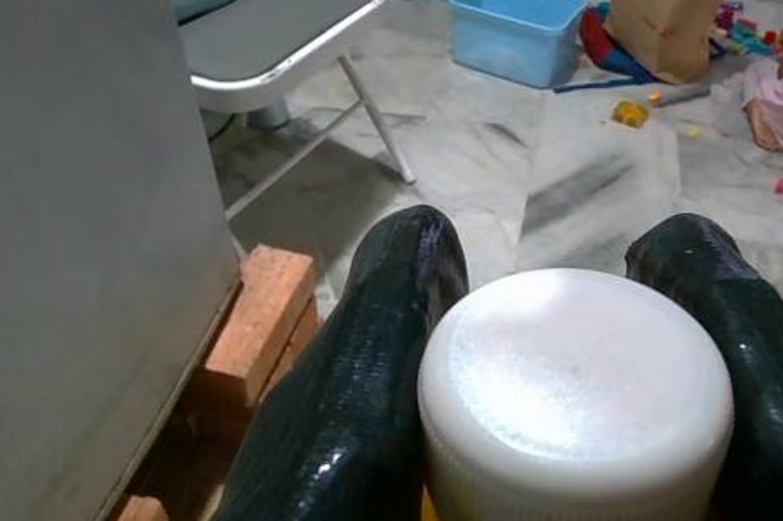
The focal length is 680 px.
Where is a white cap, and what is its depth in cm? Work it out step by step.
Pixel: (575, 408)
Edges: (418, 389), (716, 480)
Apparent size = √((716 − 418)² + (480 − 389)²) = 312 px
Actual size ≈ 2.8 cm
Depth = focal length × actual size ÷ apparent size = 680 × 2.8 ÷ 312 = 6.1 cm
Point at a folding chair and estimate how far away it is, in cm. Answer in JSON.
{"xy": [279, 20], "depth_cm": 96.7}
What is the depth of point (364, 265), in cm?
7.5
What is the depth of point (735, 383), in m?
0.06
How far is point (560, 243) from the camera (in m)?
1.24
